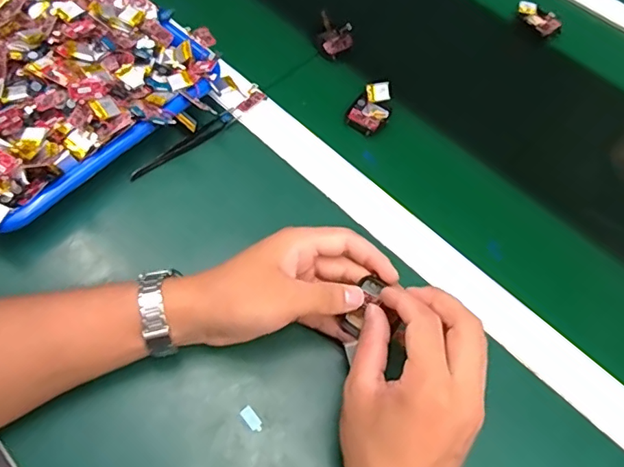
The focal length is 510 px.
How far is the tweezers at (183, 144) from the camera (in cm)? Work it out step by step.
Edge pixels: (132, 181), (232, 114)
Physical size parallel to the image plane ≈ 11.0 cm
Size in the image = sqrt((232 - 132)^2 + (181 - 114)^2) = 120 px
Depth = focal length * physical size / size in the image = 510 * 11.0 / 120 = 46.8 cm
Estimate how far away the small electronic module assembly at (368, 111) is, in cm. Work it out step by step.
Edge pixels: (368, 82), (368, 135)
Physical size parallel to the image plane ≈ 5.2 cm
Size in the image = 135 - 82 = 53 px
Depth = focal length * physical size / size in the image = 510 * 5.2 / 53 = 50.0 cm
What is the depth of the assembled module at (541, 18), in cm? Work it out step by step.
Edge pixels: (519, 1), (557, 33)
Physical size parallel to the image plane ≈ 5.8 cm
Size in the image = sqrt((557 - 519)^2 + (33 - 1)^2) = 50 px
Depth = focal length * physical size / size in the image = 510 * 5.8 / 50 = 59.2 cm
